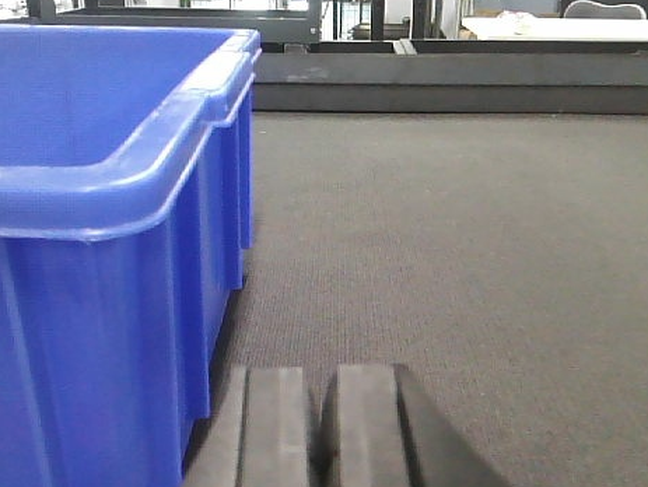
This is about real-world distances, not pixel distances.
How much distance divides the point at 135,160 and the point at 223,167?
174mm

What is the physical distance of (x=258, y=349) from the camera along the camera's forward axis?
424 mm

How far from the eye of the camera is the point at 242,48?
419mm

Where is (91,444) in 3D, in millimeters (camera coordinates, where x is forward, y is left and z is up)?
(229, 76, -66)

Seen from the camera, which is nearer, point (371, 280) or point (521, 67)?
point (371, 280)

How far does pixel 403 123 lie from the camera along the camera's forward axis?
3.136ft

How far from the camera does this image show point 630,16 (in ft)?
9.374

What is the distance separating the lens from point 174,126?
0.796 ft

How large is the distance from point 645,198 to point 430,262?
274 millimetres

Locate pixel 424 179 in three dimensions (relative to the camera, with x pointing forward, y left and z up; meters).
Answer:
(0.735, -0.106, 0.068)

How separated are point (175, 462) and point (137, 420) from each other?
2.9 centimetres

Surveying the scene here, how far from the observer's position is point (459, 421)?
1.183 feet

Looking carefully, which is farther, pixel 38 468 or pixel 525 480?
pixel 525 480

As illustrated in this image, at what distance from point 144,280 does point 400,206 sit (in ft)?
1.491

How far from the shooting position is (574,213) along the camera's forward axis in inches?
25.22

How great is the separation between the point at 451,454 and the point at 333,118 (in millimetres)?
927

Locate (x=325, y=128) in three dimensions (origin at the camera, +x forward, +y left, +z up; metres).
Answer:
(0.934, -0.001, 0.157)

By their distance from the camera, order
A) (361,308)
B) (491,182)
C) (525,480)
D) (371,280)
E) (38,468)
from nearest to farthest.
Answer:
(38,468) < (525,480) < (361,308) < (371,280) < (491,182)

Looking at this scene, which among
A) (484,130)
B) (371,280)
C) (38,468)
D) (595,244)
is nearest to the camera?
(38,468)

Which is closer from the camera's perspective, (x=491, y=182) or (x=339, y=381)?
(x=339, y=381)

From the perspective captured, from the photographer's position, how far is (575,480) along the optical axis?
0.324m

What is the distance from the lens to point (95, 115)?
1.687 feet

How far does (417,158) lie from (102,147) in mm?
395
